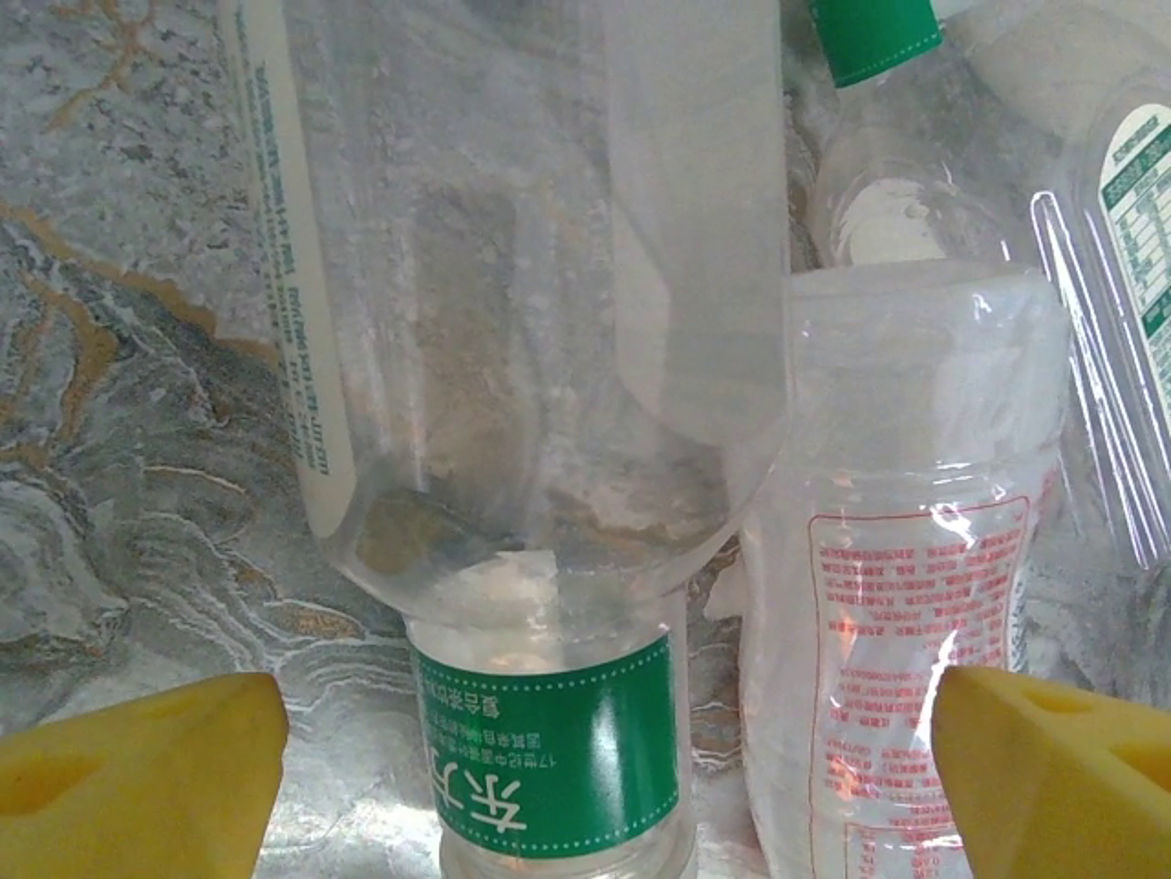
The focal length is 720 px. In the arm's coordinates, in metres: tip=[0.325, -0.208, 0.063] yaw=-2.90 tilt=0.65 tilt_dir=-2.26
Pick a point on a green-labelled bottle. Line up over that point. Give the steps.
Green-labelled bottle: pixel (538, 779)
Spot straight below the gripper: (604, 710)
Offset right in the image ≈ -0.009 m
Offset up in the image ≈ -0.008 m
Image right, in the arm's axes = (cos(yaw), sin(yaw)) = (cos(-2.90), sin(-2.90)) = (-0.971, -0.239)
Image up, in the arm's axes = (-sin(yaw), cos(yaw)) = (0.239, -0.971)
Move = offset right · image right + offset up · image up = -0.009 · (-0.971, -0.239) + (-0.008) · (0.239, -0.971) = (0.007, 0.010) m
Target = tip + move = (0.325, -0.208) + (0.007, 0.010) = (0.332, -0.198) m
Length of the move = √(0.007² + 0.010²) = 0.012 m
Lined up already (within 0.02 m)? 0.012 < 0.02, so yes
